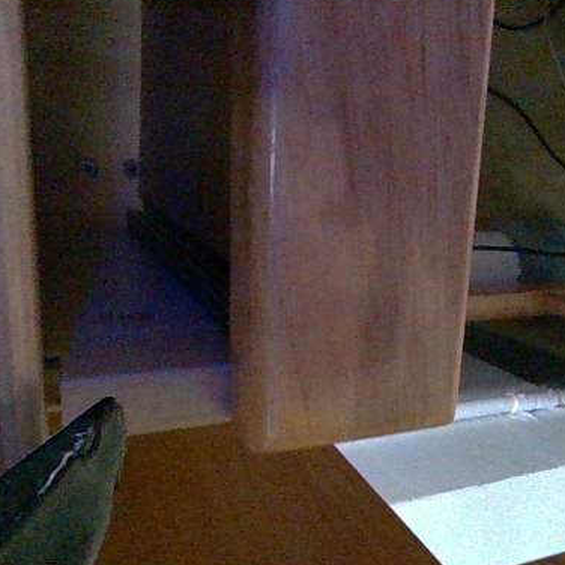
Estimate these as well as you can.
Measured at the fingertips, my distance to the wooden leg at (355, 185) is 1.7 inches.
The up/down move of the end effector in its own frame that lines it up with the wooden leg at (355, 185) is 1.3 inches up.
